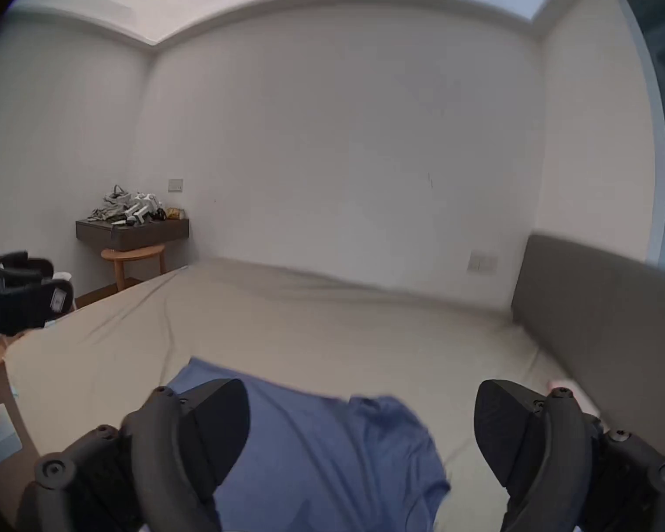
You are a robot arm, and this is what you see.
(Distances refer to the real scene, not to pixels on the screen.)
The vector from the spot at pixel (x=330, y=287) to the spot at pixel (x=220, y=134) has a length of 1.29 m.
Comparing the spot at pixel (x=477, y=159) and the spot at pixel (x=220, y=134), the smaller distance from the camera belongs to the spot at pixel (x=477, y=159).
The distance of the spot at pixel (x=477, y=159) from the spot at pixel (x=530, y=129) is about 0.44 m.
The spot at pixel (x=541, y=124) sits 0.96 m from the camera.
Looking through the camera, the spot at pixel (x=179, y=281) is about 1.17 m away.
The distance from the camera to the spot at pixel (x=530, y=129) comes out to 0.99 m.
The distance from the camera to the spot at pixel (x=330, y=287) comes out to 1.36 m.
